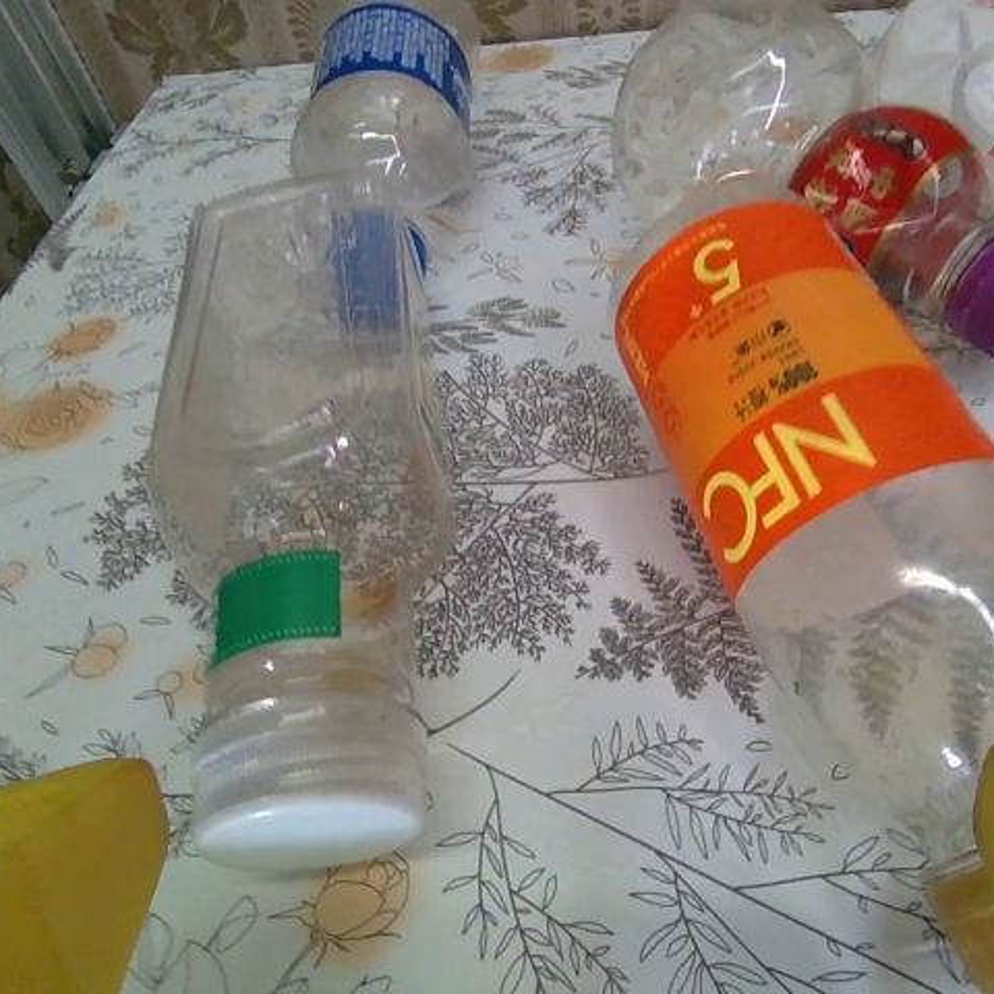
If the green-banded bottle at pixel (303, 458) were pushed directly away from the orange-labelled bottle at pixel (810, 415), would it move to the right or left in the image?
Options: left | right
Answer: left
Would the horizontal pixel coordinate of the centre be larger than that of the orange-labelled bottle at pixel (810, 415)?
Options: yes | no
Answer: no
